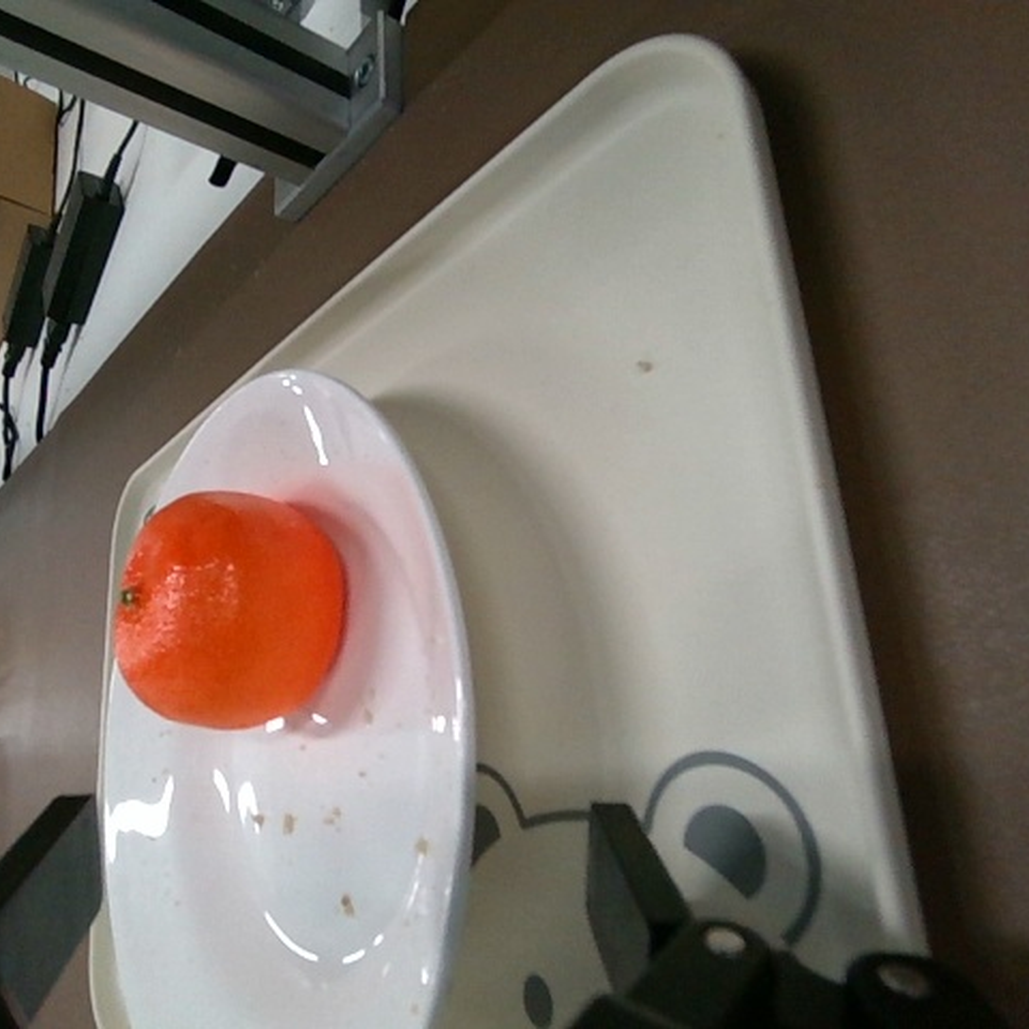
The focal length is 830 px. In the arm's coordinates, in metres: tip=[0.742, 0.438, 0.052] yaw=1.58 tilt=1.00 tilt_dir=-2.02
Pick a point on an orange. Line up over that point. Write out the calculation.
Orange: at (234, 609)
Where the gripper would land: (523, 806)
Gap right in the image ≈ -0.063 m
Gap up in the image ≈ 0.051 m
Image right, in the arm's axes = (cos(yaw), sin(yaw)) = (cos(1.58), sin(1.58)) = (-0.009, 1.000)
Image up, in the arm's axes = (-sin(yaw), cos(yaw)) = (-1.000, -0.009)
Move = gap right × image right + gap up × image up = -0.063 × (-0.009, 1.000) + 0.051 × (-1.000, -0.009) = (-0.050, -0.063) m
New position = tip + move = (0.742, 0.438) + (-0.050, -0.063) = (0.692, 0.375) m
Length of the move = √((-0.050)² + (-0.063)²) = 0.080 m
Lined up to begin with (within 0.02 m)? 0.080 ≥ 0.02, so no
